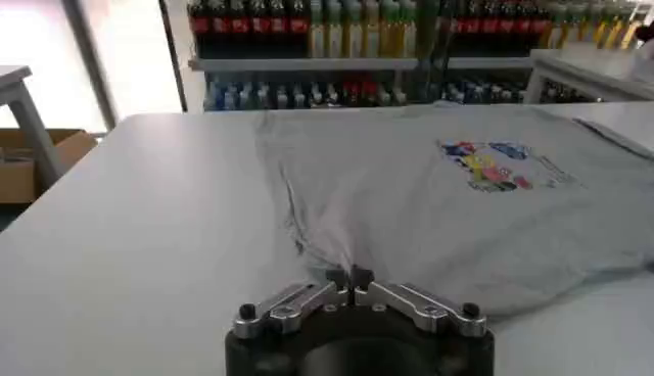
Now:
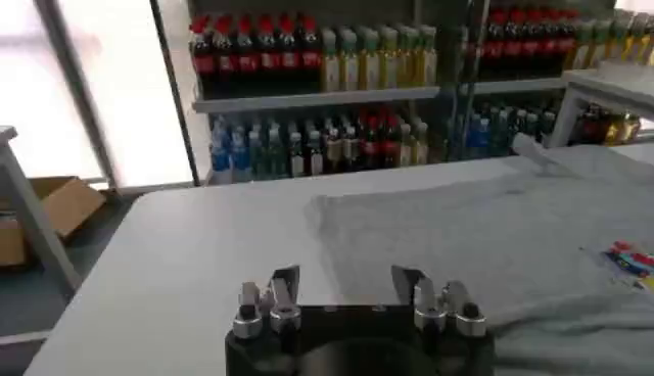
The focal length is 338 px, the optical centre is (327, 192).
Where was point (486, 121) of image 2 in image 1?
[462, 95]
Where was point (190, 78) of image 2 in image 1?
[187, 37]
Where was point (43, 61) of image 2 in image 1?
[53, 17]
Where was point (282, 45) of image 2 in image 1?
[272, 11]
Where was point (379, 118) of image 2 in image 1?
[361, 86]
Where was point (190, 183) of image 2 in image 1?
hidden
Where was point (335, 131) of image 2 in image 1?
[319, 96]
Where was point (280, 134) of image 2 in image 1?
[269, 95]
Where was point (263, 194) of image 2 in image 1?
[226, 120]
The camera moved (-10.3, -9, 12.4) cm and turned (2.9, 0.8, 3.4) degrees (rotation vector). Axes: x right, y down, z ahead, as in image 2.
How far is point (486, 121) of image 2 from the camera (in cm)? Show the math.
Match in image 1: (462, 95)
Lens distortion: small
With the camera's turn undone = (462, 95) rotated by (-2.9, -0.8, -3.4) degrees = (449, 106)
Disparity in x = 449 - 486 = -37 px
Pixels from centre = 449 - 327 = 122 px
Depth = (focal length * move right - pixels from centre * move ahead) / disparity = (338 * (-10.3) - 122 * 12.4) / (-37) = (-3481.4 - 1512.8) / (-37) = -4994.2 / (-37) = 135.0 cm
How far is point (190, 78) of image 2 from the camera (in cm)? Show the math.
Match in image 1: (187, 37)
Lens distortion: small
With the camera's turn undone = (187, 37) rotated by (-2.9, -0.8, -3.4) degrees = (176, 65)
Disparity in x = 176 - 190 = -14 px
Pixels from centre = 176 - 327 = -151 px
Depth = (focal length * move right - pixels from centre * move ahead) / disparity = (338 * (-10.3) - (-151) * 12.4) / (-14) = (-3481.4 - (-1872.4)) / (-14) = -1609 / (-14) = 114.9 cm
